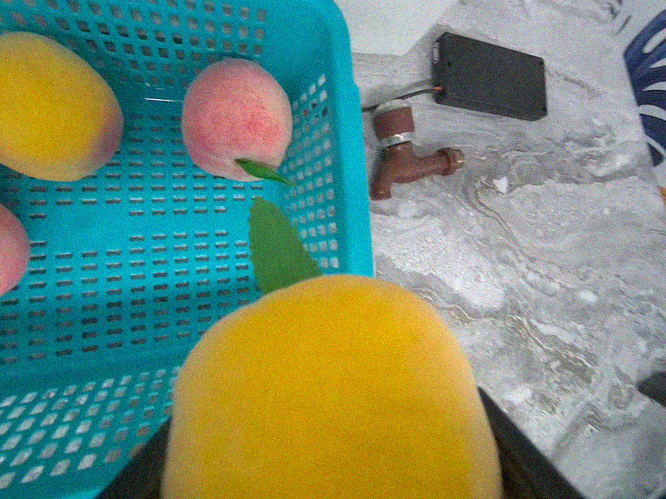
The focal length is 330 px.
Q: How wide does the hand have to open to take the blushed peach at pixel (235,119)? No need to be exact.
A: 3 in.
